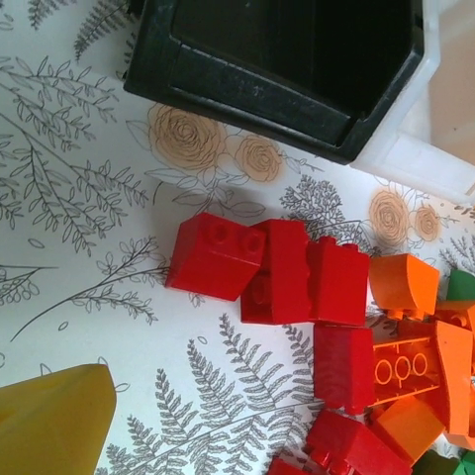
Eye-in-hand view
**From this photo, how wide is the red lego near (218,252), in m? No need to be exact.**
0.04 m

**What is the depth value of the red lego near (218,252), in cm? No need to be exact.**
16 cm

